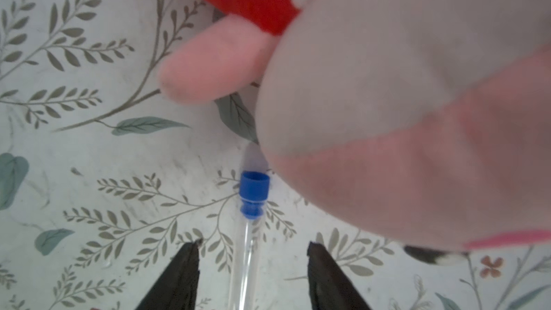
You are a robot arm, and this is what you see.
If you stuck a marker halfway between the pink plush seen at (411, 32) and the blue cap seen at (254, 184), which side of the marker would the pink plush be on, right or left?
Answer: Right
Suppose the image is mirrored across its horizontal midline. Is the pink plush then left or right of centre?
Answer: Right
Making a collage where they overlap and the real depth order is kept, which of the pink plush or the blue cap seen at (254, 184) goes behind?
Answer: The blue cap
